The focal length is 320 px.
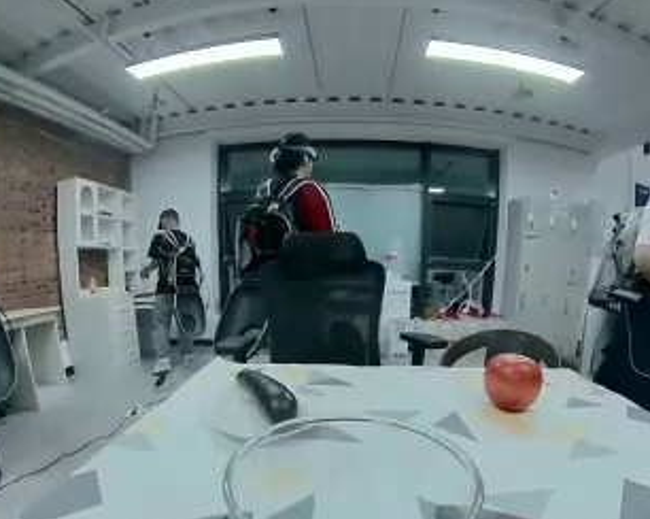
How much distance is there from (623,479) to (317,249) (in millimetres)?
1152

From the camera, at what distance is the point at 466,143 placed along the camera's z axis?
13.453ft

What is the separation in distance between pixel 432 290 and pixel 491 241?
105.1cm

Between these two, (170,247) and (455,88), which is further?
(455,88)

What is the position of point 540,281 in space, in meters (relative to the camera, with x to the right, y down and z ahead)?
(2.431, 0.130, 3.249)

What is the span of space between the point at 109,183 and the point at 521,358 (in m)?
4.483

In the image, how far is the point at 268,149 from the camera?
14.327 feet

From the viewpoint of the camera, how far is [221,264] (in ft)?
13.968

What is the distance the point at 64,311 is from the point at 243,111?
298.8 centimetres

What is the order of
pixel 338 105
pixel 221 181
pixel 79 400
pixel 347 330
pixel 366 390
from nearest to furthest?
pixel 366 390, pixel 347 330, pixel 79 400, pixel 338 105, pixel 221 181

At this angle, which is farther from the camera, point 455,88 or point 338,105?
point 338,105

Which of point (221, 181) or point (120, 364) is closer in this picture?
point (120, 364)

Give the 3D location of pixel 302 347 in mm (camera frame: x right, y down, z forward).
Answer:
(-88, 333, 1194)

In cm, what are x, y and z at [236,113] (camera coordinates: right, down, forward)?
(-106.5, -181.9, 397.9)

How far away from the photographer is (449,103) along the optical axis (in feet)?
12.209

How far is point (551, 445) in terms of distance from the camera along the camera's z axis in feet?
0.847

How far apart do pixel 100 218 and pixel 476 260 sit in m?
4.465

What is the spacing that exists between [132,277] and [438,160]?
160.63 inches

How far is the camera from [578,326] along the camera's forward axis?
3.165 metres

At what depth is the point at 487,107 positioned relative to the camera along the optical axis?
3.674 metres

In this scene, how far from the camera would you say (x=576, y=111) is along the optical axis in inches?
126.99

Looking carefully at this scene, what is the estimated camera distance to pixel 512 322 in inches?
129.99

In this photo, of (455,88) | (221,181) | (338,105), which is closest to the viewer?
(455,88)
